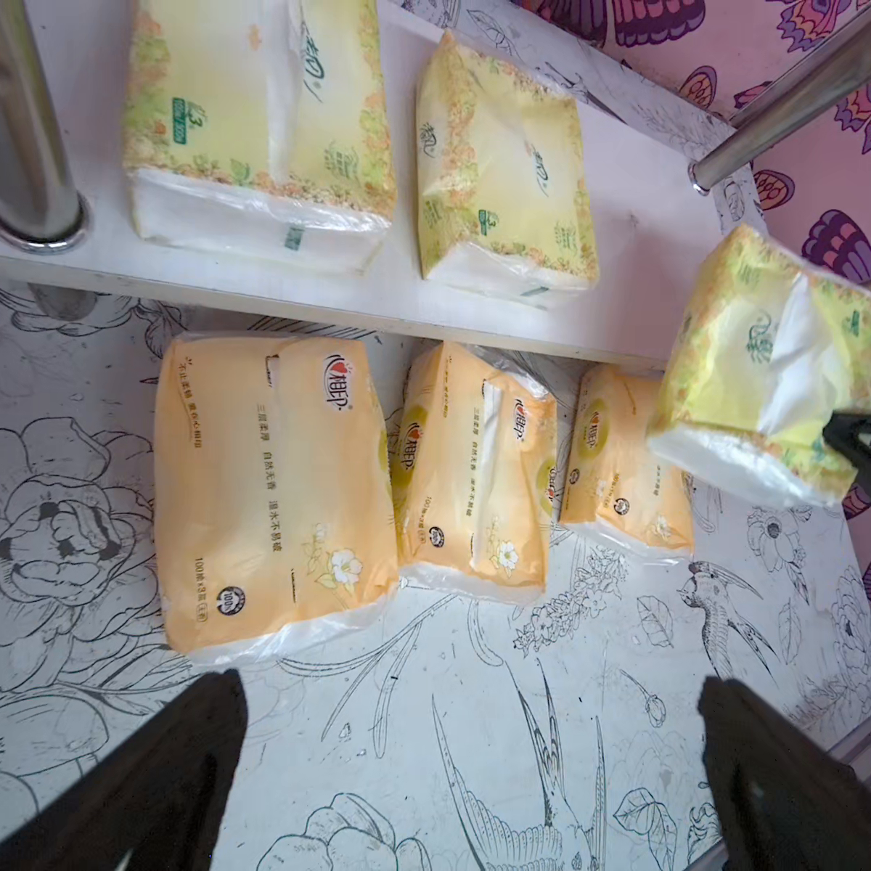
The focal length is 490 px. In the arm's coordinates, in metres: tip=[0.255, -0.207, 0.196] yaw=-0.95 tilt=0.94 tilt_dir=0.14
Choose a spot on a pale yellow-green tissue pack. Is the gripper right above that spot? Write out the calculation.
Pale yellow-green tissue pack: at (258, 131)
Spot straight below the gripper: (297, 649)
Error right in the image ≈ -0.051 m
Error up in the image ≈ 0.171 m
Image right, in the arm's axes = (cos(yaw), sin(yaw)) = (cos(-0.95), sin(-0.95)) = (0.582, -0.813)
Image up, in the arm's axes = (-sin(yaw), cos(yaw)) = (0.813, 0.582)
Move = error right × image right + error up × image up = -0.051 × (0.582, -0.813) + 0.171 × (0.813, 0.582) = (0.109, 0.141) m
Goal = tip + move = (0.255, -0.207) + (0.109, 0.141) = (0.364, -0.066) m
Length of the move = √(0.109² + 0.141²) = 0.178 m
Lined up (within 0.02 m)? 0.178 ≥ 0.02, so no
